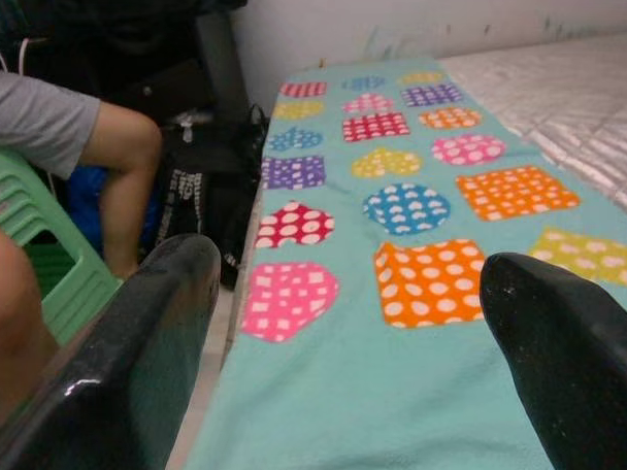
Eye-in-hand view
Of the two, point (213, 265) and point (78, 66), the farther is point (78, 66).
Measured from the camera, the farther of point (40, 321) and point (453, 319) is point (40, 321).
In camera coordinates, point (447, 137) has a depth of 77.5 cm.
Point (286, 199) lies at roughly 66.3 cm from the camera.
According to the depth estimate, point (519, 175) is 61.7 cm from the camera.
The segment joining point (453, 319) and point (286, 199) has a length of 34.7 cm.
